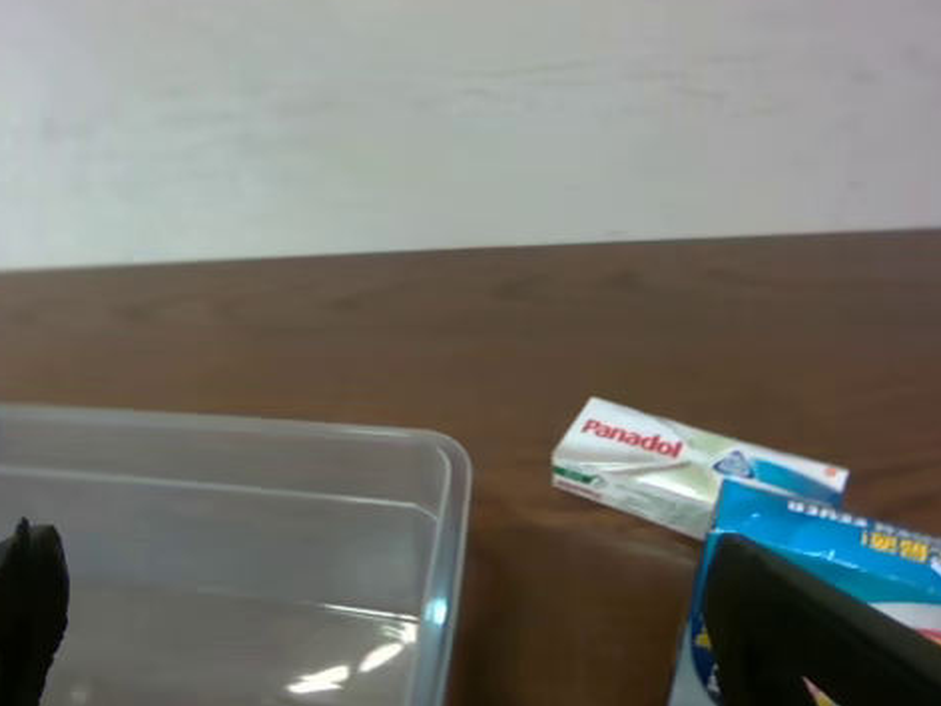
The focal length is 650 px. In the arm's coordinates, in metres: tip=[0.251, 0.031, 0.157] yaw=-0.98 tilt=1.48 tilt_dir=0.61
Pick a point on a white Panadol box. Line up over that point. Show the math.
White Panadol box: at (688, 465)
Going straight down, the gripper lands: below the image
Gap right in the image ≈ 0.122 m
Gap up in the image ≈ 0.171 m
Image right, in the arm's axes = (cos(yaw), sin(yaw)) = (cos(-0.98), sin(-0.98)) = (0.557, -0.830)
Image up, in the arm's axes = (-sin(yaw), cos(yaw)) = (0.830, 0.557)
Move = gap right * image right + gap up * image up = 0.122 * (0.557, -0.830) + 0.171 * (0.830, 0.557) = (0.210, -0.006) m
New position = tip + move = (0.251, 0.031) + (0.210, -0.006) = (0.461, 0.025) m
Length of the move = sqrt(0.210^2 + (-0.006)^2) = 0.210 m
Lined up to begin with (within 0.02 m)? 0.210 >= 0.02, so no
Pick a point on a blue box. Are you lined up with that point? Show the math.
Blue box: at (868, 571)
Going straight down, the gripper lands: below the image
Gap right in the image ≈ 0.112 m
Gap up in the image ≈ 0.047 m
Image right, in the arm's axes = (cos(yaw), sin(yaw)) = (cos(-0.98), sin(-0.98)) = (0.557, -0.830)
Image up, in the arm's axes = (-sin(yaw), cos(yaw)) = (0.830, 0.557)
Move = gap right * image right + gap up * image up = 0.112 * (0.557, -0.830) + 0.047 * (0.830, 0.557) = (0.101, -0.067) m
New position = tip + move = (0.251, 0.031) + (0.101, -0.067) = (0.352, -0.036) m
Length of the move = sqrt(0.101^2 + (-0.067)^2) = 0.121 m
Lined up (within 0.02 m)? 0.121 >= 0.02, so no
